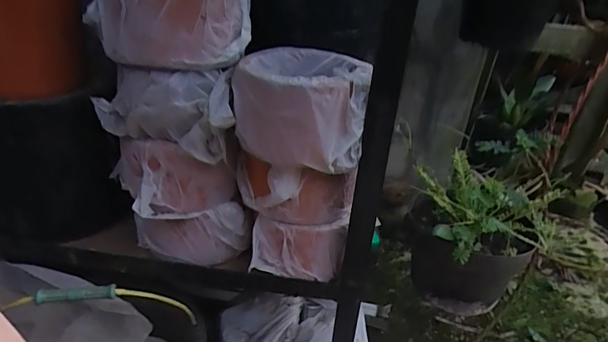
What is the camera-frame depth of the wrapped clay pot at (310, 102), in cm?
44.7
